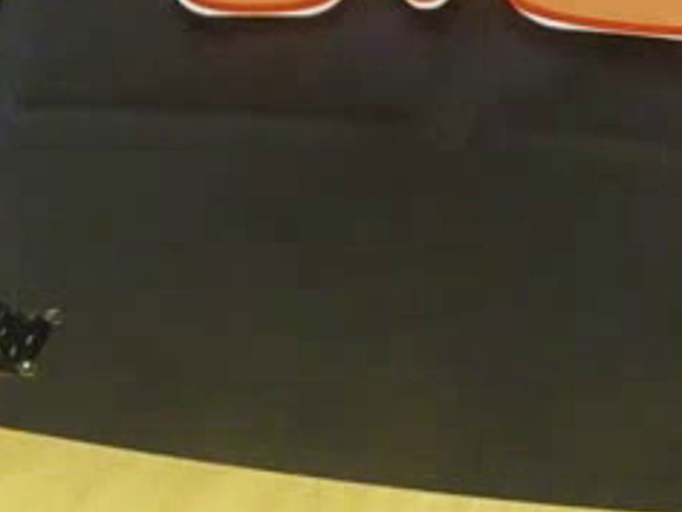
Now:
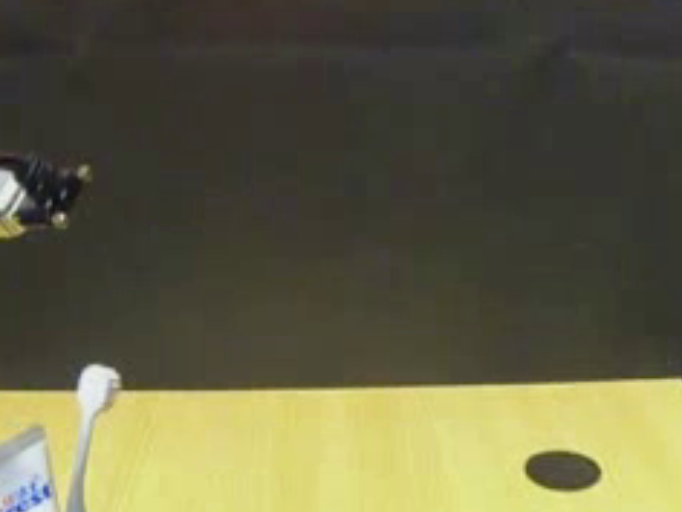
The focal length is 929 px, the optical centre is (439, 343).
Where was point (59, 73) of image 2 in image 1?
[420, 149]
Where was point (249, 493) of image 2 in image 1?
out of view
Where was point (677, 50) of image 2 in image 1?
out of view
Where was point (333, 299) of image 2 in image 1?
out of view
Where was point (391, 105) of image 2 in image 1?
out of view
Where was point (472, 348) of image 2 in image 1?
out of view
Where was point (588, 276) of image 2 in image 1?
out of view
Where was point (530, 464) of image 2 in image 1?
out of view
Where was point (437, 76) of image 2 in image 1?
out of view
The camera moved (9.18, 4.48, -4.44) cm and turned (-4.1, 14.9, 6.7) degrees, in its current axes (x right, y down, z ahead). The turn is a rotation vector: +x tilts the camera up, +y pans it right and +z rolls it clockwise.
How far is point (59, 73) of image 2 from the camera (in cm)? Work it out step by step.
In image 1: (420, 149)
Lens distortion: too large to triangulate
Depth: about 57.8 cm
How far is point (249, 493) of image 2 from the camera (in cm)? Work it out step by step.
In image 1: out of view, so can't triangulate
Depth: about 59.0 cm
